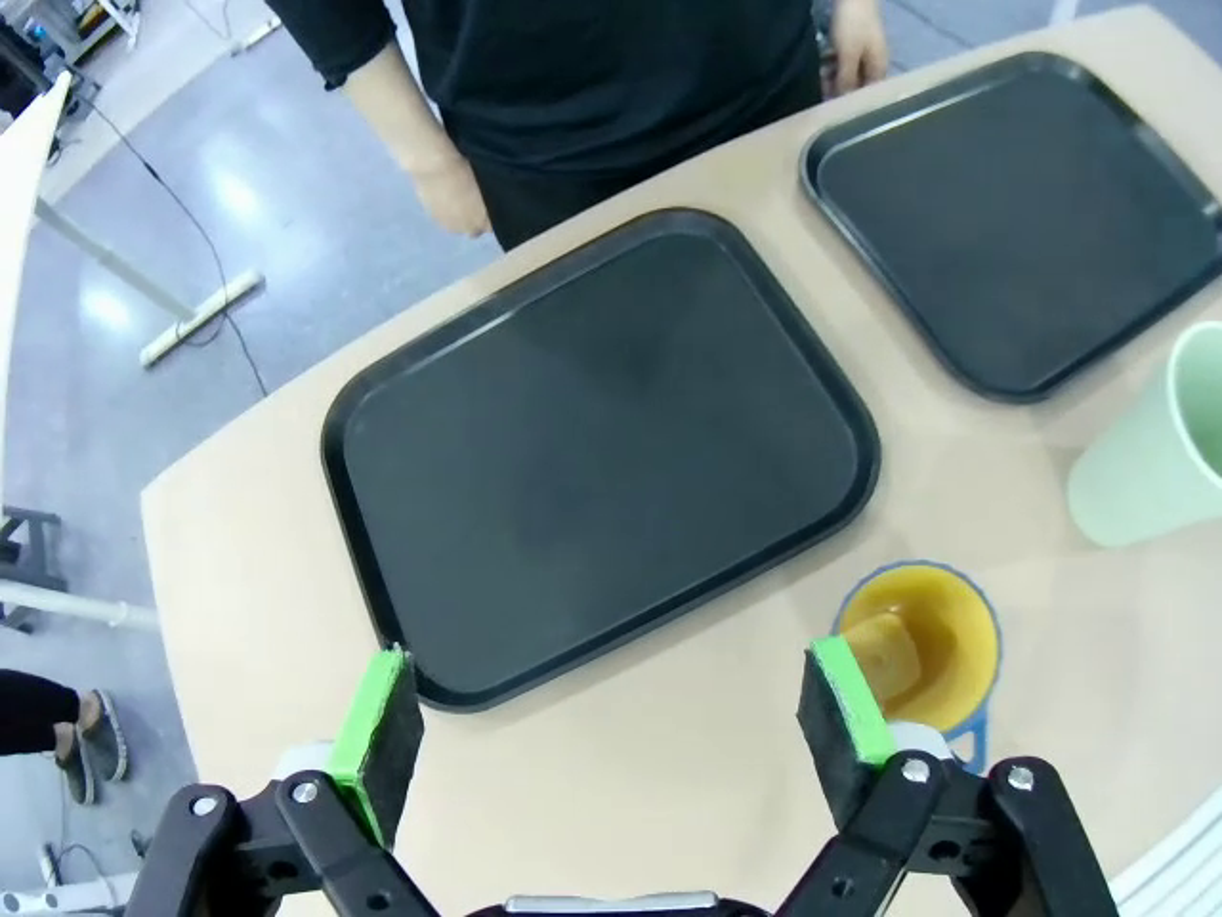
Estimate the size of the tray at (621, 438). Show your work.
Physical span ~ 34.4 cm
Opposite edges: (357, 574), (814, 334)
Span in pixels = sqrt((814 - 357)**2 + (574 - 334)**2) = 516 px
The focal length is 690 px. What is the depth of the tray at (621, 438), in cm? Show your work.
Depth = focal length * physical span / span in pixels = 690 * 34.4 / 516 = 46.0 cm
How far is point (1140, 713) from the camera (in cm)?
32.4
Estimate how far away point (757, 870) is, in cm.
35.4
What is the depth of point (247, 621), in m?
0.47
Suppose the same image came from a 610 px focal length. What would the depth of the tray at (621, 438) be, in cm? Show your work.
Depth = focal length * physical span / span in pixels = 610 * 34.4 / 516 = 40.7 cm
